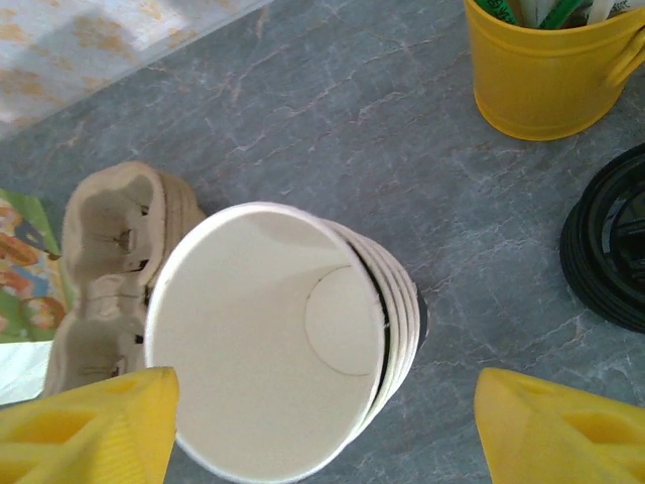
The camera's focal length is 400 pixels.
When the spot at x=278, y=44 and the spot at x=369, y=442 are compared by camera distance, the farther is the spot at x=278, y=44.
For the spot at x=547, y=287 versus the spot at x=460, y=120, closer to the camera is the spot at x=547, y=287.
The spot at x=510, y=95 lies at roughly 0.23 metres from the camera.
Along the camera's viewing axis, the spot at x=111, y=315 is 0.29 metres out.
